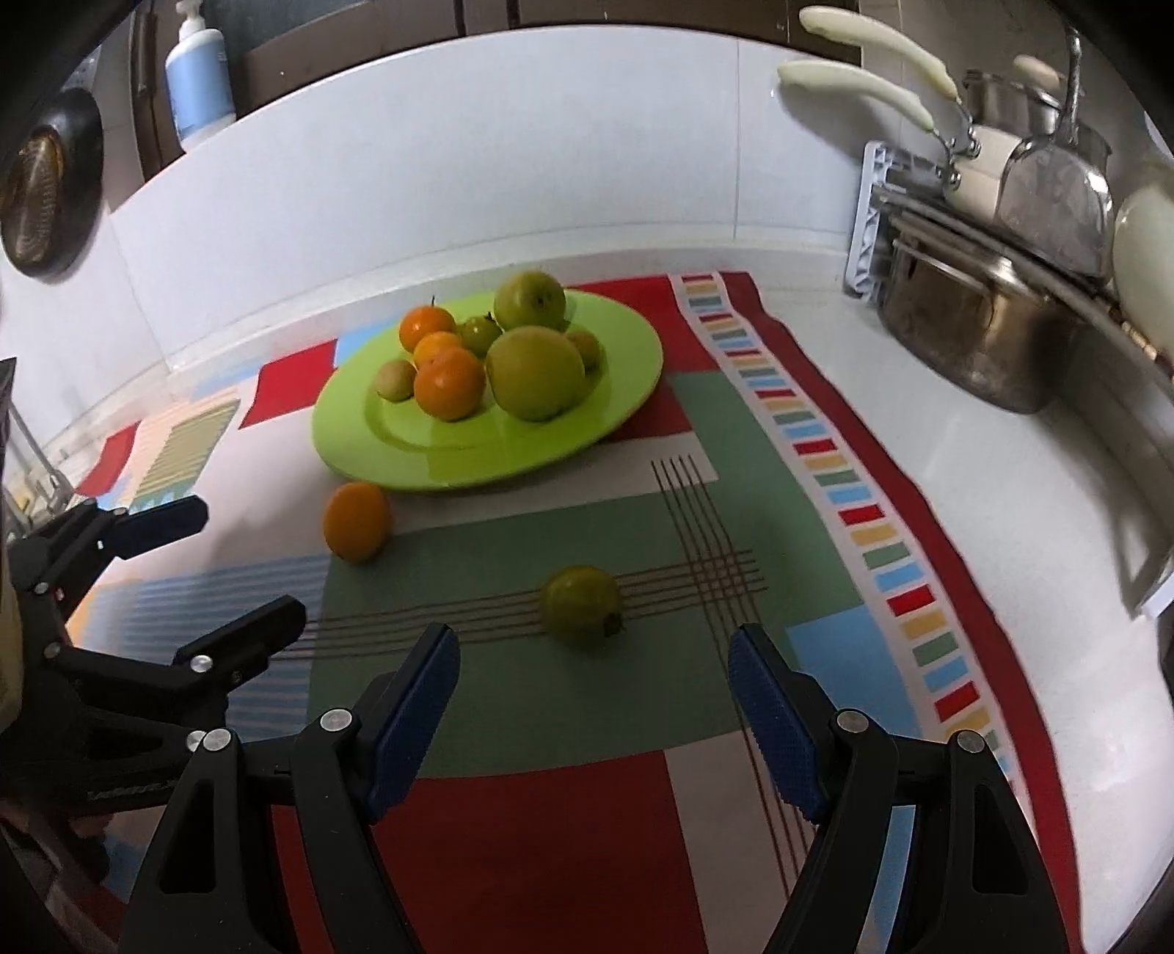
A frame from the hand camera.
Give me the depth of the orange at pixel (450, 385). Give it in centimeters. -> Its depth is about 22.2 cm.
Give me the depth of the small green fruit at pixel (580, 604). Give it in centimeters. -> Its depth is about 14.4 cm.
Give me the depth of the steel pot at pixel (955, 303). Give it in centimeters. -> Its depth is about 22.7 cm.
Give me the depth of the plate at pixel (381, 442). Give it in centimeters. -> Its depth is about 22.8 cm.
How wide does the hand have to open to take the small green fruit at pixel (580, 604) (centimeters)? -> I'd put it at 2.8 cm.
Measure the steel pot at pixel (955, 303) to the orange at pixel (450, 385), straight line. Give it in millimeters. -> My estimate is 350 mm.
